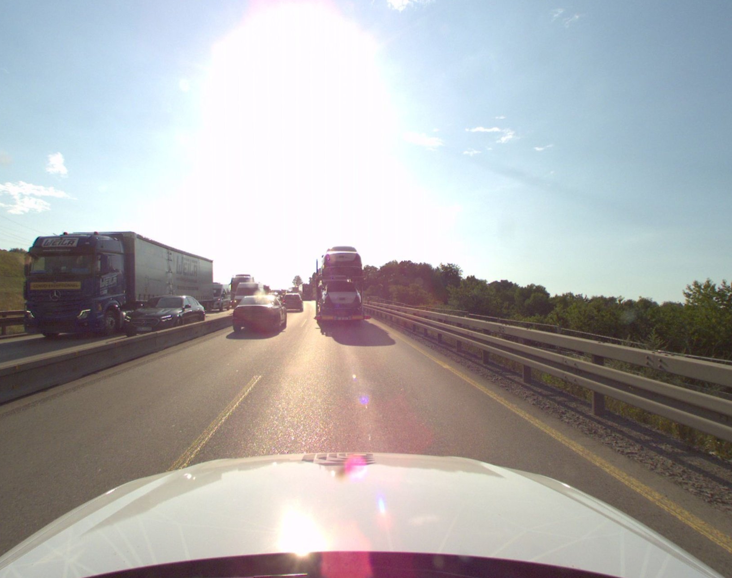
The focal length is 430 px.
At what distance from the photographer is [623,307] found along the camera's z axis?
35.6 m

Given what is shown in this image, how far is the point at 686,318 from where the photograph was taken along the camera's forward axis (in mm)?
35896

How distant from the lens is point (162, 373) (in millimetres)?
8010

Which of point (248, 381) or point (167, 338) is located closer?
point (248, 381)

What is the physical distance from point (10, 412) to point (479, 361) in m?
8.47

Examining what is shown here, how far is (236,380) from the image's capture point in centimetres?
755

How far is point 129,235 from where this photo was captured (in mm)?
17120

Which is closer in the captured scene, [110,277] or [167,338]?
[167,338]

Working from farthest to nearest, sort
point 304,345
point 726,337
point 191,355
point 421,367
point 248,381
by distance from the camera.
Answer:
point 726,337
point 304,345
point 191,355
point 421,367
point 248,381

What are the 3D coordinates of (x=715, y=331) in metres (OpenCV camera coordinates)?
(24.88, 3.03, 33.50)

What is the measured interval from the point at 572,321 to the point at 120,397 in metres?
35.7

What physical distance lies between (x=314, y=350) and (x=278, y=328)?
568 centimetres

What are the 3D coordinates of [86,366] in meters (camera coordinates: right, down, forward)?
(-5.37, 1.47, 7.87)

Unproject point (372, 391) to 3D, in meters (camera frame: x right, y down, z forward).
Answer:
(0.06, 1.53, 6.58)

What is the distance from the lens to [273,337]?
1522 cm

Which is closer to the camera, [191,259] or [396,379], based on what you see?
[396,379]

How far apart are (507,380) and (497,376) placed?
30 centimetres

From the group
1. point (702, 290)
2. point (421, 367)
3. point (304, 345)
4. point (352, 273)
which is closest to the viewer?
point (421, 367)

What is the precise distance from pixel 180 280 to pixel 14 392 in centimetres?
1785

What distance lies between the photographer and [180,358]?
1017cm

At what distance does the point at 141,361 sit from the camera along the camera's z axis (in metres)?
9.48

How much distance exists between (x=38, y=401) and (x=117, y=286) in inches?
445

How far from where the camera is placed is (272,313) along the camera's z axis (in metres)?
16.1
